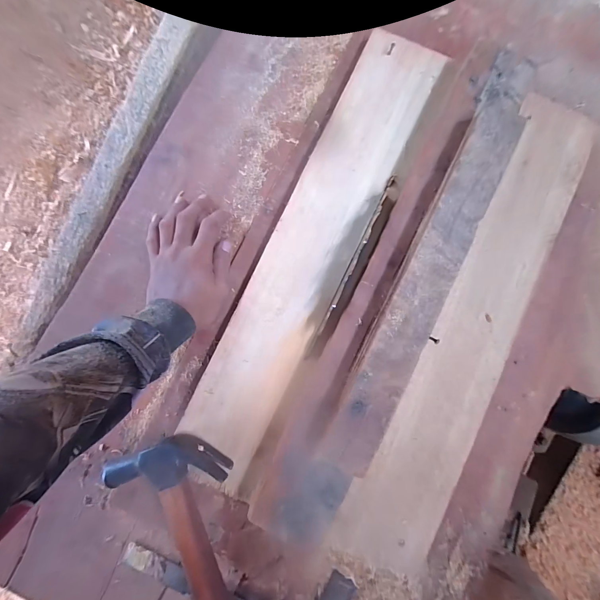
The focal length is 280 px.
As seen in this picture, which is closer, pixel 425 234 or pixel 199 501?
pixel 425 234

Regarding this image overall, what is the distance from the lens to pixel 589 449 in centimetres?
51.0

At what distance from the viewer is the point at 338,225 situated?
33.2 centimetres

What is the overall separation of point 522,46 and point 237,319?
0.515 metres

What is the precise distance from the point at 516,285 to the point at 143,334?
1.318 feet

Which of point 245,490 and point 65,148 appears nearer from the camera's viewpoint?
point 245,490

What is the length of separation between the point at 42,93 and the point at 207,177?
41.69 inches

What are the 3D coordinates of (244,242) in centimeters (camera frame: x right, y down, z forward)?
(-7.0, -7.3, 35.1)

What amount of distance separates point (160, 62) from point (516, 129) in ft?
1.568

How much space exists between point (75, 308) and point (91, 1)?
1.222 meters

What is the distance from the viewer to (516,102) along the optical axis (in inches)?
12.04

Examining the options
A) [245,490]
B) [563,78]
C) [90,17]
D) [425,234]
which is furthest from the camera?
[90,17]

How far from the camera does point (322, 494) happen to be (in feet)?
0.874

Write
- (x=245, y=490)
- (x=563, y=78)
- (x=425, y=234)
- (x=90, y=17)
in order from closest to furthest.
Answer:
(x=425, y=234), (x=245, y=490), (x=563, y=78), (x=90, y=17)

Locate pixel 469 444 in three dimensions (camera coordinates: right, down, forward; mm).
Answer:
(188, 160, 310)

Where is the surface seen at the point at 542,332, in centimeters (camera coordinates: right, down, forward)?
(29.2, 3.9, 33.7)

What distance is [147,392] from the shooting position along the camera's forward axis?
335 mm

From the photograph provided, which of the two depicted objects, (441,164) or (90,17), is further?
(90,17)

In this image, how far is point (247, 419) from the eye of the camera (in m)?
0.314

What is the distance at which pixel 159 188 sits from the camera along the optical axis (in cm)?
36.5

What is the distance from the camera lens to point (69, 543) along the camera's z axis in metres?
0.327

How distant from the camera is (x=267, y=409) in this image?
1.029 feet

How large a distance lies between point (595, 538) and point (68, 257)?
102.1 centimetres
